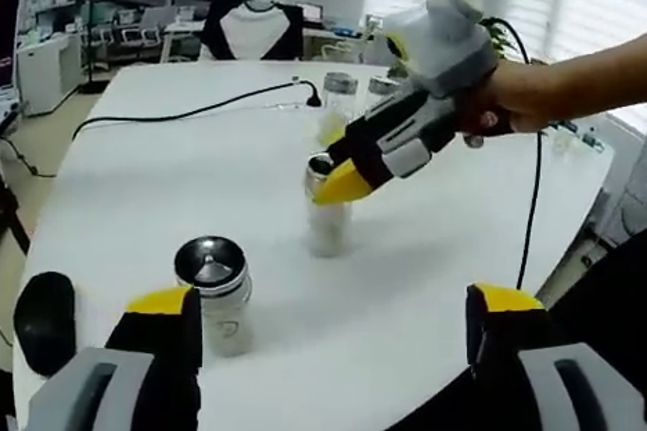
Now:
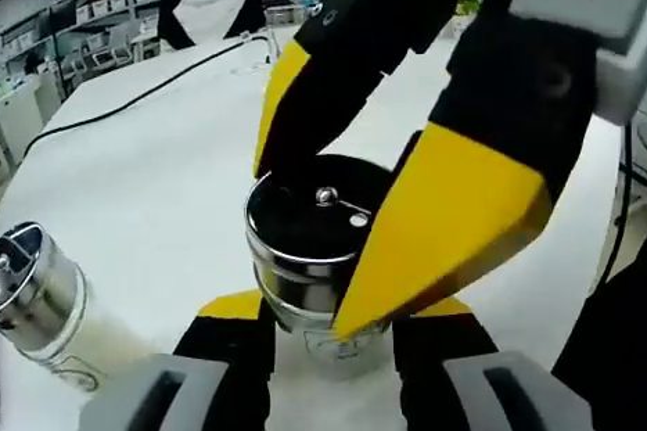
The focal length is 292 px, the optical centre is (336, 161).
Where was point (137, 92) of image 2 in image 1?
[187, 104]
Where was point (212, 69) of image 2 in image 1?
[260, 101]
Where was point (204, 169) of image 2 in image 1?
[268, 200]
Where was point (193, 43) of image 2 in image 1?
[233, 57]
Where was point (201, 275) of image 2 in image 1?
[275, 276]
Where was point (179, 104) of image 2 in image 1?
[234, 130]
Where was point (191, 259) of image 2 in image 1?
[267, 265]
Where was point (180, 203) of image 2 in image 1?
[253, 223]
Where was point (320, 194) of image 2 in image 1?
moved
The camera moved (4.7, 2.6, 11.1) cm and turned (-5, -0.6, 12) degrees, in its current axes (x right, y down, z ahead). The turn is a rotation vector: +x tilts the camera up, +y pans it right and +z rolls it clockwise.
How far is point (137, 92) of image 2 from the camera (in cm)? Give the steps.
In image 1: (187, 104)
Lens distortion: too large to triangulate
Estimated depth ≈ 48.9 cm
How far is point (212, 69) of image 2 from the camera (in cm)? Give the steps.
In image 1: (260, 101)
Lens distortion: too large to triangulate
Estimated depth ≈ 56.1 cm
